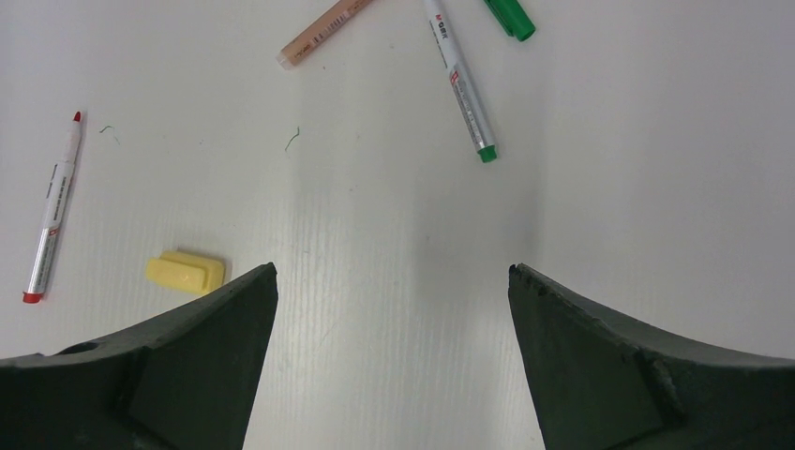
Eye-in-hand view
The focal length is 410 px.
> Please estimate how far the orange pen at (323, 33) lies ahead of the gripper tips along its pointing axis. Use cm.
Something like 16.9 cm.
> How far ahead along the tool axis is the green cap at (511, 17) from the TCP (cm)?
Around 15.7 cm forward.
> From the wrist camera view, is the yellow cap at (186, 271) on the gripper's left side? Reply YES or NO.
YES
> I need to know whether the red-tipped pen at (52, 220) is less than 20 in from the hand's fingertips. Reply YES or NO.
YES
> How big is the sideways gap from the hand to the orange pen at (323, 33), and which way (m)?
Probably 0.043 m left.
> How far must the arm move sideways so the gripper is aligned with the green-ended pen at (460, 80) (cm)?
Probably 3.9 cm right.
